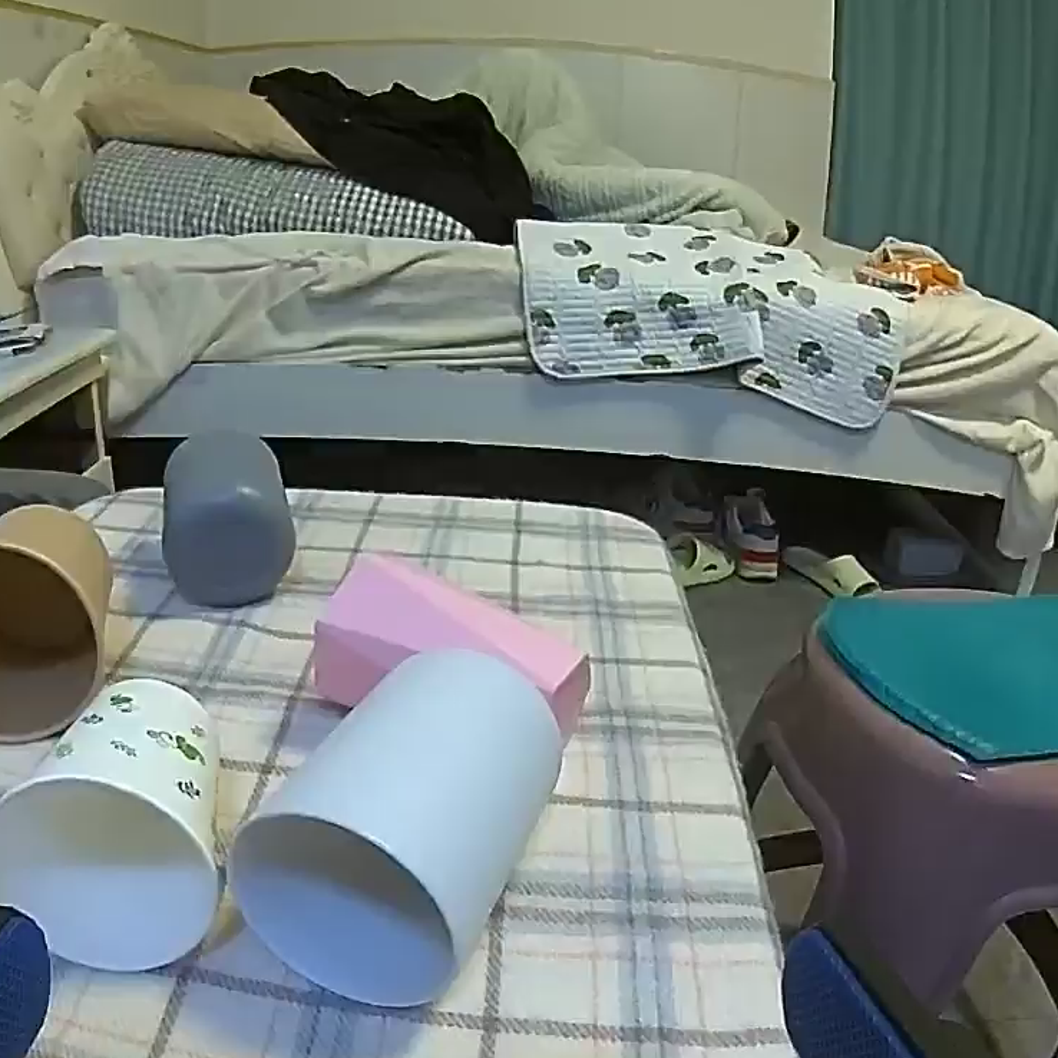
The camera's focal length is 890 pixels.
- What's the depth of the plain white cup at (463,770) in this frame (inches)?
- 9.6 in.
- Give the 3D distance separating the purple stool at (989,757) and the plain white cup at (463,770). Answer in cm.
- 35.5 cm.
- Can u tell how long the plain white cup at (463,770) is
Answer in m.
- 0.115 m.
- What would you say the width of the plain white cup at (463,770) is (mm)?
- 65 mm.
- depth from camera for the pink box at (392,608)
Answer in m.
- 0.336 m.
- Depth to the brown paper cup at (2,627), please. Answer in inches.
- 15.8 in.
